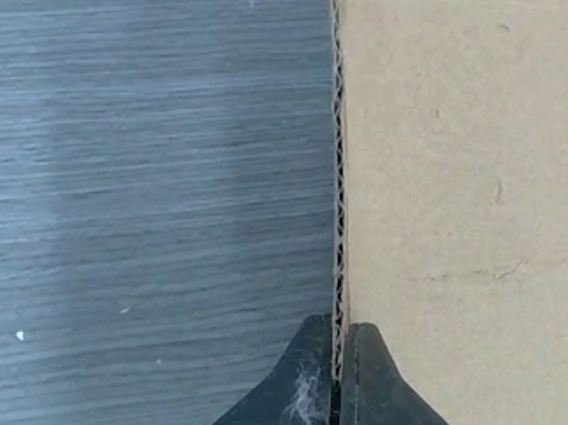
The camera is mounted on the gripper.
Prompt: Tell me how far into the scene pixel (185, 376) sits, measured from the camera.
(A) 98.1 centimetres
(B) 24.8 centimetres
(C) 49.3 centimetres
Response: B

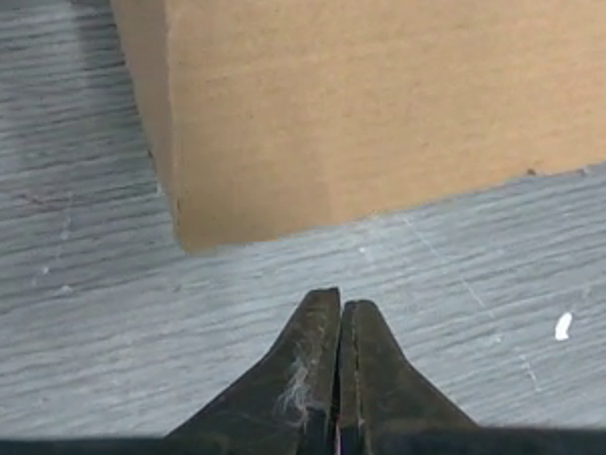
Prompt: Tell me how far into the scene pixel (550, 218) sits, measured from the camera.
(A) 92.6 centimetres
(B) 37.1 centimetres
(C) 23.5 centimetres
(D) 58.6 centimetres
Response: C

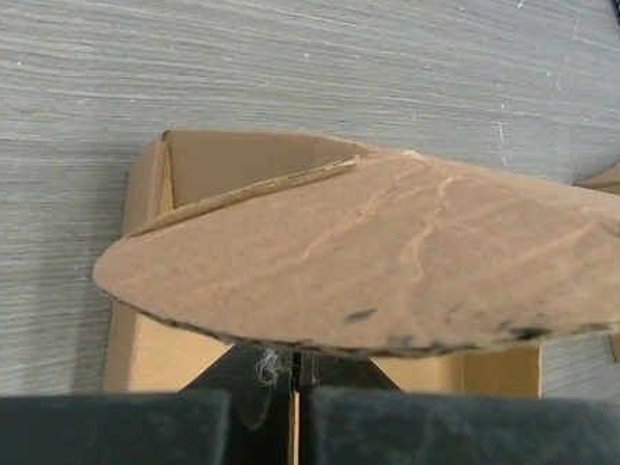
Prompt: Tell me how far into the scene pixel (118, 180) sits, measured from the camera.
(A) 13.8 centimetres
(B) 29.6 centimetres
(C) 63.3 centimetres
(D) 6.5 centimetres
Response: B

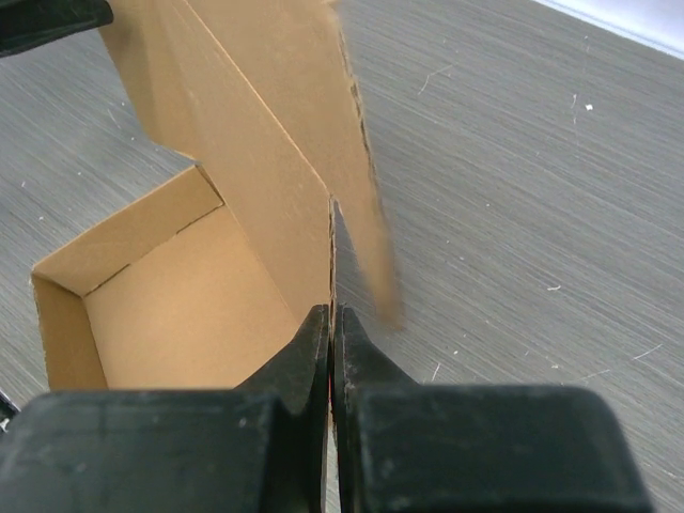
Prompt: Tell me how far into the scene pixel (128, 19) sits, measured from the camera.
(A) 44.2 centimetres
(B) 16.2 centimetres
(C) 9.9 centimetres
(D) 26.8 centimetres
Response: D

